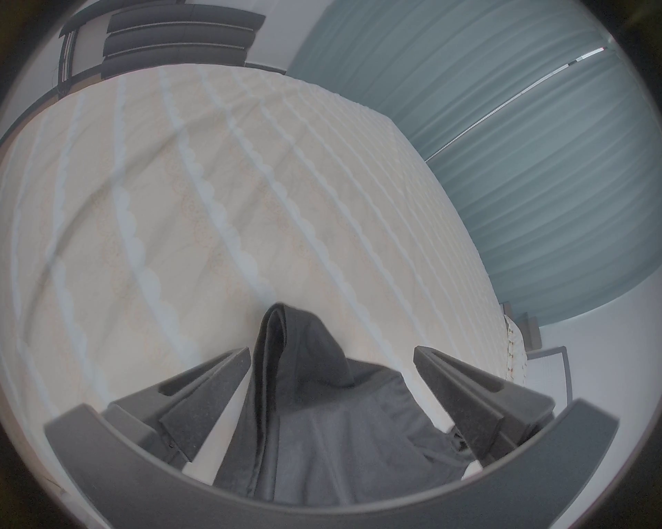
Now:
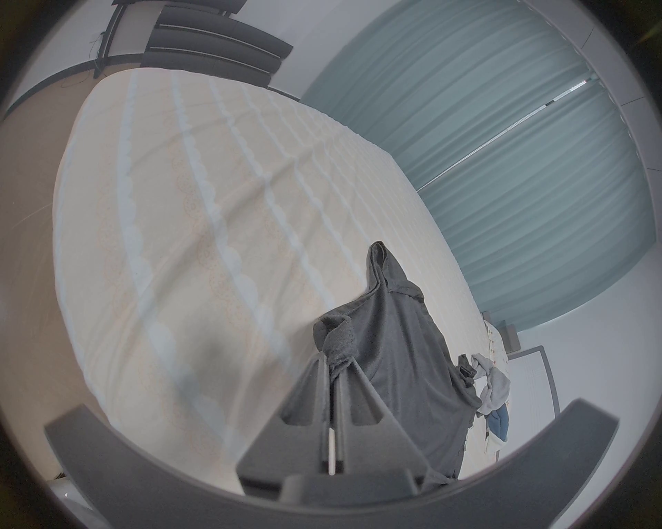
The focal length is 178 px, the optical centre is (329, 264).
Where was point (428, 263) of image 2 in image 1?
[432, 278]
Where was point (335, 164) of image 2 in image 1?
[240, 138]
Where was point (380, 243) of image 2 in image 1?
[283, 308]
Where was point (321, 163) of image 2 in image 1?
[197, 147]
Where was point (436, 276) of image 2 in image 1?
[443, 294]
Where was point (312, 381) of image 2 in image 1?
on the gripper
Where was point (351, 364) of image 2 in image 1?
on the gripper
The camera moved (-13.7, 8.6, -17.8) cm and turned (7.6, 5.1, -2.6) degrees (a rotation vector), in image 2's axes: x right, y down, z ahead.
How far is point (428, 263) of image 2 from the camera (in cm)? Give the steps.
In image 1: (432, 278)
Lens distortion: too large to triangulate
Estimated depth ≈ 52.1 cm
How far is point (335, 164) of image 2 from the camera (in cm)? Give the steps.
In image 1: (240, 138)
Lens distortion: too large to triangulate
Estimated depth ≈ 36.9 cm
